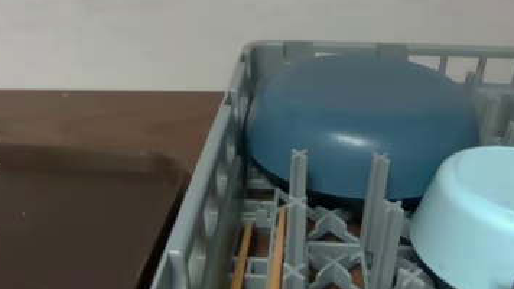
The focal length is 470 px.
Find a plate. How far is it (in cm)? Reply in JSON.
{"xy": [358, 117], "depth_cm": 33.0}
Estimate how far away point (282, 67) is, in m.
0.487
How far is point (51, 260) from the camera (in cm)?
34.1
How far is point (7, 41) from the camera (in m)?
0.593
